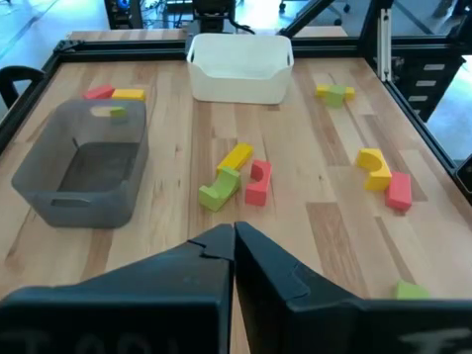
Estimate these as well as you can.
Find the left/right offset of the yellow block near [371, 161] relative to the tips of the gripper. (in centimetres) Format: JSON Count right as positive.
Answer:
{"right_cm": 24.4}
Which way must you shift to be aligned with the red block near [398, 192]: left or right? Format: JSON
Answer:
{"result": "right"}
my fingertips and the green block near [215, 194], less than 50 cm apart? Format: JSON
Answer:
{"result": true}
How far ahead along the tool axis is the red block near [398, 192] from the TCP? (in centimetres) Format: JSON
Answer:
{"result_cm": 31.3}
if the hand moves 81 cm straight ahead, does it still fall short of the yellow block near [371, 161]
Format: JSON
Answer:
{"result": false}
